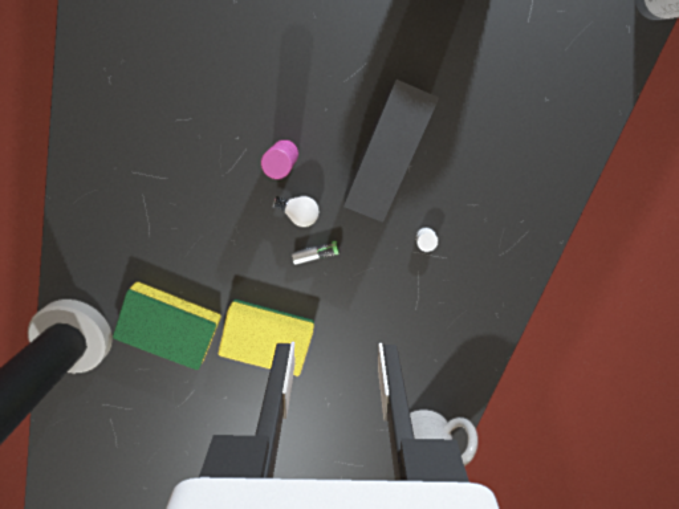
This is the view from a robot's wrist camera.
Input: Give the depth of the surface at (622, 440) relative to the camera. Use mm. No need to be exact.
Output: The surface at (622, 440) has a depth from the camera of 1712mm.
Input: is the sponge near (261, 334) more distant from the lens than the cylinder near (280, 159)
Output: yes
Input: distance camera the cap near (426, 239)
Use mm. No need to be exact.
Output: From the look of it, the cap near (426, 239) is 503mm from the camera.
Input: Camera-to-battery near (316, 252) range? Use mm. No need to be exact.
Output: The depth of the battery near (316, 252) is 515mm.
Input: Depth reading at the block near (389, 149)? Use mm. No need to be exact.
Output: The distance from the camera to the block near (389, 149) is 436mm.
